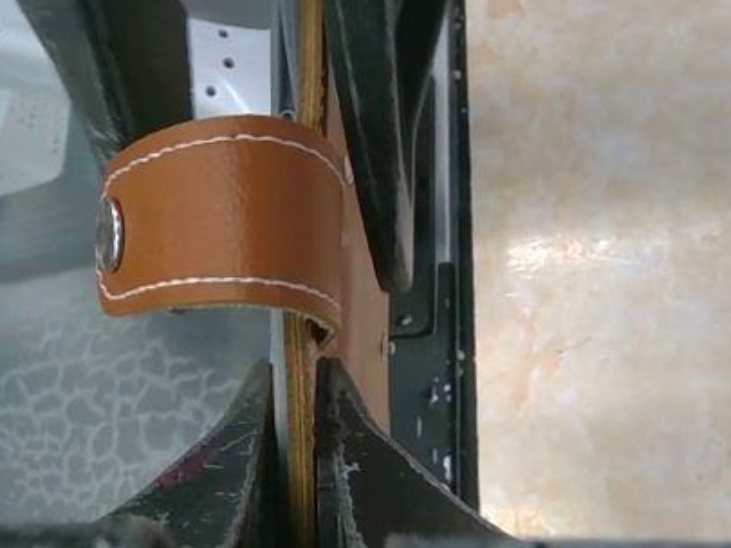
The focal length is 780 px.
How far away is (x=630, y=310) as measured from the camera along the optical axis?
0.457m

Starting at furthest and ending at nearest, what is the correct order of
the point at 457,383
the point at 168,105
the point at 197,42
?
the point at 457,383 > the point at 197,42 > the point at 168,105

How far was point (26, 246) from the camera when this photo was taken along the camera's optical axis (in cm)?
68.1

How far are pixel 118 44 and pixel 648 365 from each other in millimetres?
391

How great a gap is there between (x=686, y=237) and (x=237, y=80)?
0.269 meters

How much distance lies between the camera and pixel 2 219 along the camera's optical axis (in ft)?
2.320

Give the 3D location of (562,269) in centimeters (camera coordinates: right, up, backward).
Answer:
(11.9, 0.3, -48.2)

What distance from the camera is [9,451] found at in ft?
2.000

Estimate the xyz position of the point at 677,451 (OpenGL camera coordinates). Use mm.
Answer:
(165, -94, -423)

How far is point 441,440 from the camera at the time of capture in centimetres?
47.7

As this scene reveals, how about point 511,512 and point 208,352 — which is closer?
point 511,512

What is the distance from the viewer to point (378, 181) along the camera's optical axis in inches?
4.88

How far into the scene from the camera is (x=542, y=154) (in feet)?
1.679

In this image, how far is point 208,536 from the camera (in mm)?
70

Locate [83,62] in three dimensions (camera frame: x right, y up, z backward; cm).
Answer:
(-4.1, 3.1, -11.2)

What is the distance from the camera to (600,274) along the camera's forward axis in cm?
47.1

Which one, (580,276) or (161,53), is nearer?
(161,53)

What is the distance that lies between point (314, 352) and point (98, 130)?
0.047 meters

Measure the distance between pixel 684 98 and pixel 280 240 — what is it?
17.58 inches

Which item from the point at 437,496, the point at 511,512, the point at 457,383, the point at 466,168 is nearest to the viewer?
the point at 437,496

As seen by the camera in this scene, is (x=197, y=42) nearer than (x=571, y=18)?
Yes

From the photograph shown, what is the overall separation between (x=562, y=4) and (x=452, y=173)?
0.463ft

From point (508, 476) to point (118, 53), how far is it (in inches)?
15.36
